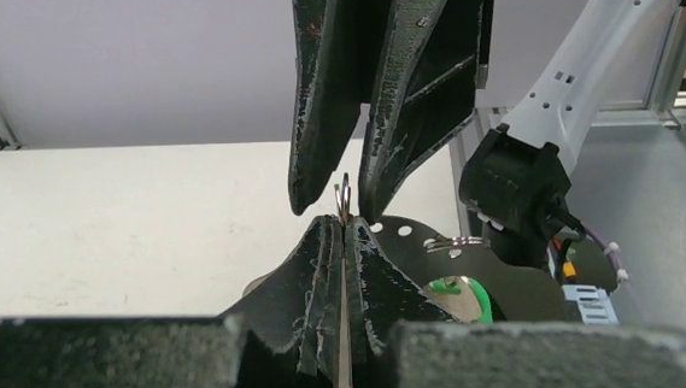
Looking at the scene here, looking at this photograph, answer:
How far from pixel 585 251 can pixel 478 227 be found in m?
0.110

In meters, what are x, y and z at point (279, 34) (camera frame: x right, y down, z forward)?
(-0.085, -0.214, 0.691)

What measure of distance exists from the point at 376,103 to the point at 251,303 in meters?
0.081

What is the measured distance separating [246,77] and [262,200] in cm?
19.6

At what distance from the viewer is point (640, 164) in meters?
0.637

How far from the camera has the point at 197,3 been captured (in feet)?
2.210

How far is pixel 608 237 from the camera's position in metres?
0.550

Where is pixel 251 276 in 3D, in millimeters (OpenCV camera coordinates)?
(-96, 86, 555)

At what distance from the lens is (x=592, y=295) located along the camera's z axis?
0.493 m

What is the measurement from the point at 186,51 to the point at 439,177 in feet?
1.279

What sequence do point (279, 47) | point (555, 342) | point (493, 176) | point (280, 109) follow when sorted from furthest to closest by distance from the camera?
point (280, 109)
point (279, 47)
point (493, 176)
point (555, 342)

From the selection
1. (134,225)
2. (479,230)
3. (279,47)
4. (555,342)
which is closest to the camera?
(555,342)

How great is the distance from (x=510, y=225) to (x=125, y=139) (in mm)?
639

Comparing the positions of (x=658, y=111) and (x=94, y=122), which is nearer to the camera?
(x=658, y=111)

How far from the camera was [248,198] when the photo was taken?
0.660 metres

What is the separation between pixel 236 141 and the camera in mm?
812

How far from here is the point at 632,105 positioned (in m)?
0.722

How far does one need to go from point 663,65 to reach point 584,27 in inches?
12.64

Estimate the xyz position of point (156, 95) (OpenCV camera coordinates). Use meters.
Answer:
(-0.279, -0.147, 0.776)

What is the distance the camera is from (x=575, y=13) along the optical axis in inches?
26.18

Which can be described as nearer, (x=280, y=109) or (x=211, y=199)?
(x=211, y=199)

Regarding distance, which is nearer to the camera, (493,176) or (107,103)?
(493,176)

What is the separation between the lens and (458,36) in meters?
0.181
